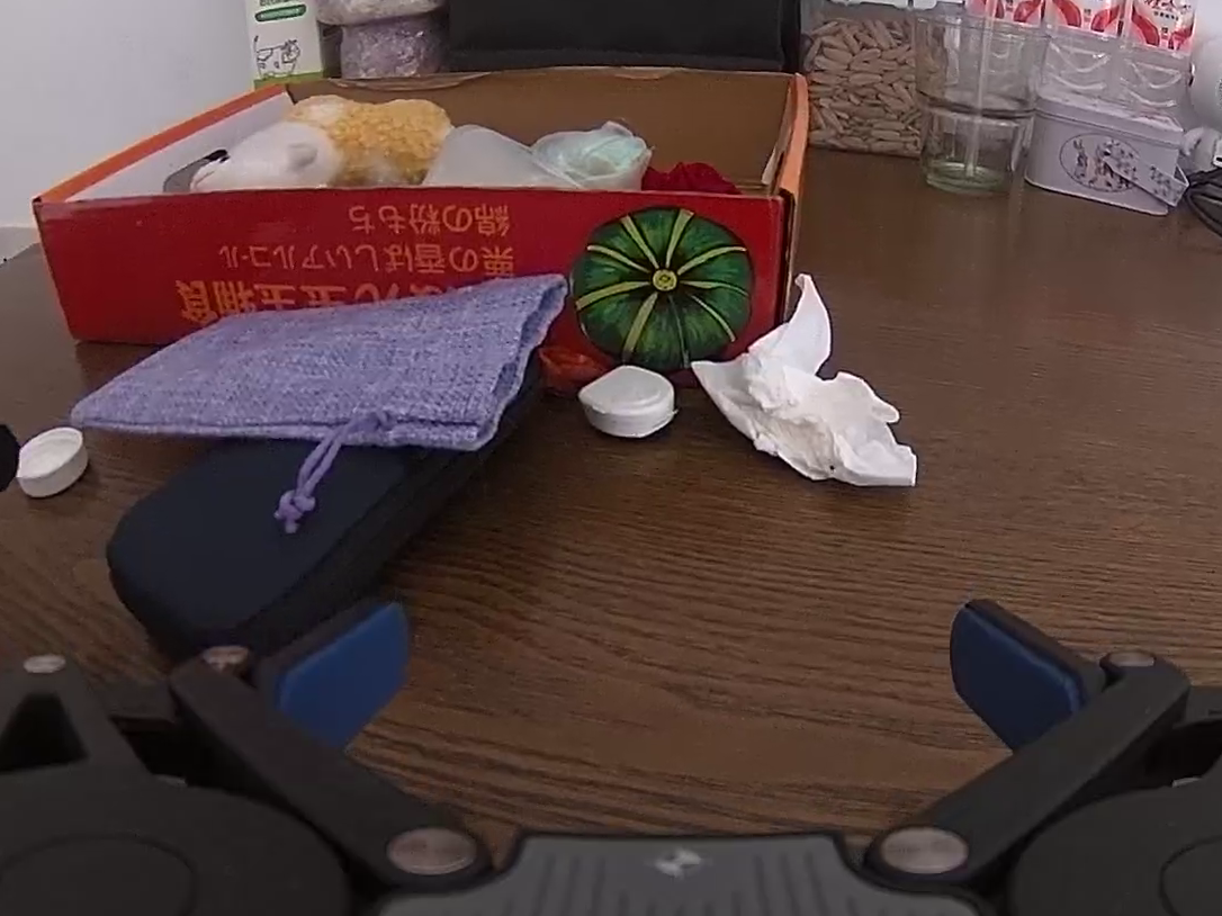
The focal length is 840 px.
Operator: Can you confirm whether the white cap seen at (627, 401) is wider than 1.4 cm? Reply YES or NO.
Robot: YES
Operator: Destination is the dark case seen at (287, 553). Moving the plush sheep there: closer to the camera or farther from the camera?
Robot: closer
Operator: To get the dark case seen at (287, 553) over to the white cap seen at (627, 401), would it have to go right or left in the image?
Robot: right
Operator: what move in the camera's directions, left/right, up/down and forward/back, gets the plush sheep seen at (343, 142) to where the white cap seen at (627, 401) is? [cm]
Robot: 14.6 cm right, 12.5 cm down, 11.1 cm back
Operator: Looking at the frame, which way is the white cap seen at (627, 401) from the dark case seen at (287, 553), up or down?
Robot: up
